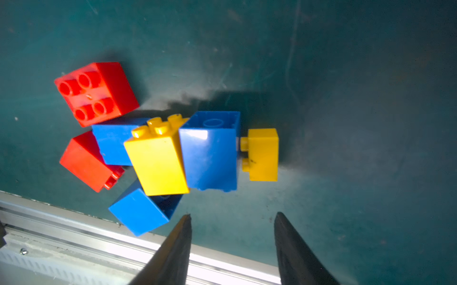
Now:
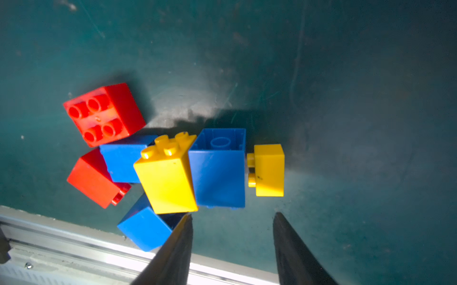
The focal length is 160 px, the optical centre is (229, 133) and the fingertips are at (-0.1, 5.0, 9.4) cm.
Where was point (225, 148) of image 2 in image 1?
[217, 127]
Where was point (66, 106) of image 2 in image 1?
[57, 83]
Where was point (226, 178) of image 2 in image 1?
[217, 160]
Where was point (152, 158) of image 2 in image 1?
[142, 137]
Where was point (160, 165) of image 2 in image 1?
[151, 144]
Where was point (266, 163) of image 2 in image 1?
[260, 145]
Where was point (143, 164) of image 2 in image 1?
[134, 142]
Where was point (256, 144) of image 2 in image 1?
[250, 129]
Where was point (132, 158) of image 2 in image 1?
[124, 138]
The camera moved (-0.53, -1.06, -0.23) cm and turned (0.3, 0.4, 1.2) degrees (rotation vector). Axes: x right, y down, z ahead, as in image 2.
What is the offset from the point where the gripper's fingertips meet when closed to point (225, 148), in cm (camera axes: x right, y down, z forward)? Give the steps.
Same point in image 1: (217, 127)
Lens distortion: small
Corrected for the turn = (217, 127) rotated by (-0.3, -0.4, -1.2) degrees = (216, 128)
Shift in y = 128 - 148 = -20 px
Pixels from centre = 128 - 133 = -5 px
Depth = (focal length * move down - pixels from centre * move ahead) / shift = (160 * (-1.06) - (-5) * (-0.23)) / (-20) = (-169.6 - 1.15) / (-20) = -170.75 / (-20) = 8.5 cm
Right of the camera = (x - centre x) * depth / focal length = (225 - 229) * 8.5 / 160 = -0.2 cm
Down from the camera = (y - centre y) * depth / focal length = (148 - 133) * 8.5 / 160 = 0.8 cm
Offset = (right, down, depth) - fingertips = (-0.2, 0.8, 8.5) - (-0.1, 5.0, 9.4) = (-0.1, -4.2, -0.9) cm
Between the fingers? no
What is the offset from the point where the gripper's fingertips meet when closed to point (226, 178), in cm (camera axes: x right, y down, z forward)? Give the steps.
Same point in image 1: (217, 160)
Lens distortion: small
Corrected for the turn = (217, 160) rotated by (-0.3, -0.4, -1.2) degrees = (216, 161)
Shift in y = 161 - 178 = -17 px
Pixels from centre = 161 - 133 = 28 px
Depth = (focal length * move down - pixels from centre * move ahead) / shift = (160 * (-1.06) - 28 * (-0.23)) / (-17) = (-169.6 - (-6.44)) / (-17) = -163.16 / (-17) = 9.6 cm
Right of the camera = (x - centre x) * depth / focal length = (226 - 229) * 9.6 / 160 = -0.2 cm
Down from the camera = (y - centre y) * depth / focal length = (178 - 133) * 9.6 / 160 = 2.7 cm
Offset = (right, down, depth) - fingertips = (-0.2, 2.7, 9.6) - (-0.1, 5.0, 9.4) = (-0.1, -2.3, 0.2) cm
Between the fingers? no
